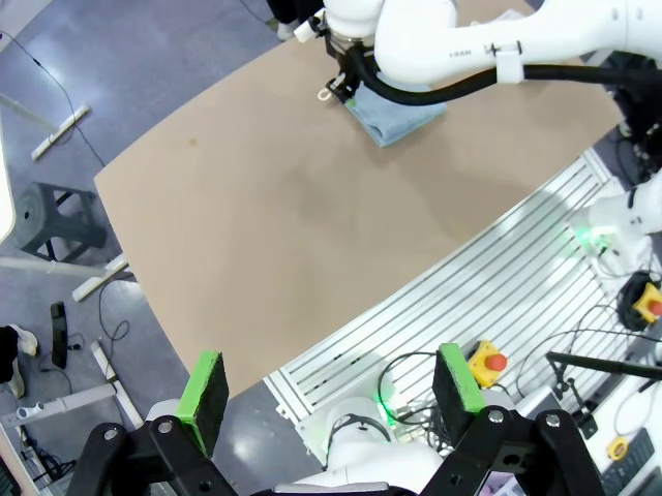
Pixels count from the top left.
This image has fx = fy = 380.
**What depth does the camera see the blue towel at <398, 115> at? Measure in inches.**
about 27.5 inches

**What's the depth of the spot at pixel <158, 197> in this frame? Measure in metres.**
about 0.744 metres

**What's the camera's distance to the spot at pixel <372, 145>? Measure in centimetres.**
about 72.9 centimetres

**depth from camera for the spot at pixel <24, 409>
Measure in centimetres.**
about 88.2 centimetres

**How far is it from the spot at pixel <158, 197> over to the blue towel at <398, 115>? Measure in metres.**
about 0.527 metres

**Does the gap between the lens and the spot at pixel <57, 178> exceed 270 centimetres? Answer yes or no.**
no

